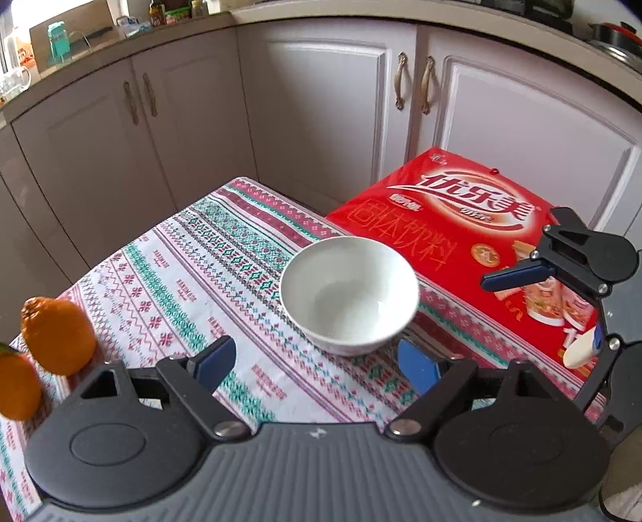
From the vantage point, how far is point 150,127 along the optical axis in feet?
2.372

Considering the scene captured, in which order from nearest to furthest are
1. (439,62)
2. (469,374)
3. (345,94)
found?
(469,374)
(439,62)
(345,94)

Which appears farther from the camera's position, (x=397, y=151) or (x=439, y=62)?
(x=397, y=151)

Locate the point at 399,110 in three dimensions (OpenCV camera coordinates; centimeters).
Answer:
(19.0, -37.5, 61.4)

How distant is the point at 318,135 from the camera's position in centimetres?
84.0

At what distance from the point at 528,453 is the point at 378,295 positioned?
0.774 feet

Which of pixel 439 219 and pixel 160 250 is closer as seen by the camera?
pixel 160 250

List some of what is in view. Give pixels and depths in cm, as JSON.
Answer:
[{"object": "lone white bowl", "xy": [349, 295], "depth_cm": 28.6}, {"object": "patterned tablecloth", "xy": [193, 281], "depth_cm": 31.1}]

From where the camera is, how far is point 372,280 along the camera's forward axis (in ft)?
0.898

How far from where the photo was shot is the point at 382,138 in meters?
0.699

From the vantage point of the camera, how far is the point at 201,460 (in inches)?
1.74

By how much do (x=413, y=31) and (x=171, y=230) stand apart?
60.0 centimetres

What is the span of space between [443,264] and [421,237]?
4.8 centimetres

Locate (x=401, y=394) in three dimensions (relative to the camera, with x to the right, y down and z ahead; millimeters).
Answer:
(68, 101, 223)

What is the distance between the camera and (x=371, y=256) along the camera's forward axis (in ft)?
0.879

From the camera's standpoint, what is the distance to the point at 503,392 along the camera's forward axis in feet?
0.241

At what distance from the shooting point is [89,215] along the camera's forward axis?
69.4cm

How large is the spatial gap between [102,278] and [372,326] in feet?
1.098
